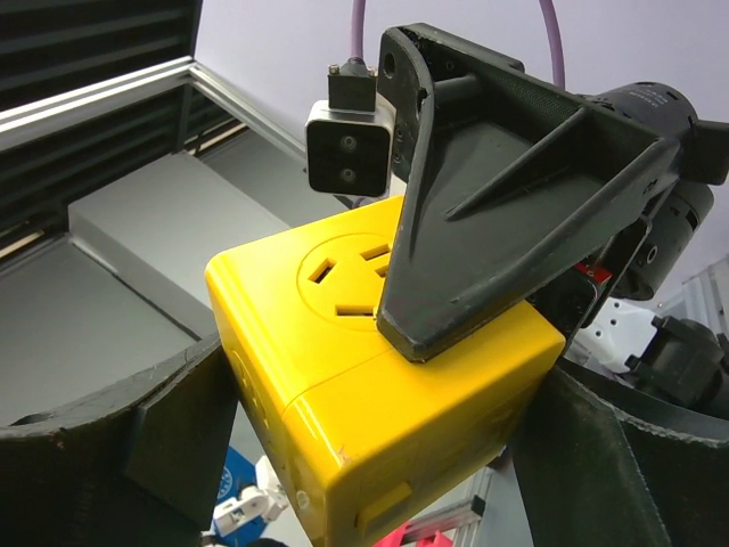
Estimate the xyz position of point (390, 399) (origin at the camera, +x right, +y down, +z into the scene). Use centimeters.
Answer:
(0.3, 2.0, 7.7)

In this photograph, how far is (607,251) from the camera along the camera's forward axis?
0.140m

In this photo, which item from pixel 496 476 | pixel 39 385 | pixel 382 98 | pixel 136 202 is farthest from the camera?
pixel 136 202

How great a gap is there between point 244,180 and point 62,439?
352.7 cm

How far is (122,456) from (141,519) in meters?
0.016

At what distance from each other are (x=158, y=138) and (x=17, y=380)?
65.49 inches

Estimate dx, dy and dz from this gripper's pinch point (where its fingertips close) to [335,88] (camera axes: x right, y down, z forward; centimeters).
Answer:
(-1.5, -10.2, 4.6)

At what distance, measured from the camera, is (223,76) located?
823 mm

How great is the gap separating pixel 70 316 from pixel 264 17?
2.658 m

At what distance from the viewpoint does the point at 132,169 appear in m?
2.940

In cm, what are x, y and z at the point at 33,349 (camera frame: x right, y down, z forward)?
(-195.1, 39.5, 254.1)

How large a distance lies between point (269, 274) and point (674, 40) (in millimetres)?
648

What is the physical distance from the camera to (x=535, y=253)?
0.092 metres

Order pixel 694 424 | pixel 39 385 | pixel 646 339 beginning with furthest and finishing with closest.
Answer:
pixel 39 385
pixel 646 339
pixel 694 424

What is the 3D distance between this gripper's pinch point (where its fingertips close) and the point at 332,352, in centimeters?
6.8

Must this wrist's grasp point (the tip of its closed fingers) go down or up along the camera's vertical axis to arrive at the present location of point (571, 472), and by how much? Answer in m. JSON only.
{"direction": "down", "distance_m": 0.021}

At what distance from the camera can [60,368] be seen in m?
2.535

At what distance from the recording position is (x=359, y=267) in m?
0.097

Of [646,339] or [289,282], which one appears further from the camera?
[646,339]

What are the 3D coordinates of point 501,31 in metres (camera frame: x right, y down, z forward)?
(0.171, -0.331, 0.591)

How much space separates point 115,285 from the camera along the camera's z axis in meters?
2.870

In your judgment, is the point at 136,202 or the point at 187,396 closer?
the point at 187,396

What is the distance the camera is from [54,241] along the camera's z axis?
284.7 centimetres

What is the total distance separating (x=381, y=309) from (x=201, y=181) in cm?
332.0

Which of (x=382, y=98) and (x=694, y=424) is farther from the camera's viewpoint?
(x=382, y=98)

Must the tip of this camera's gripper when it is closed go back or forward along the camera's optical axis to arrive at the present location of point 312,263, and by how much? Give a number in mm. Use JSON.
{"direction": "back", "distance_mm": 53}

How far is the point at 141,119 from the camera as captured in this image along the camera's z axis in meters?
2.603
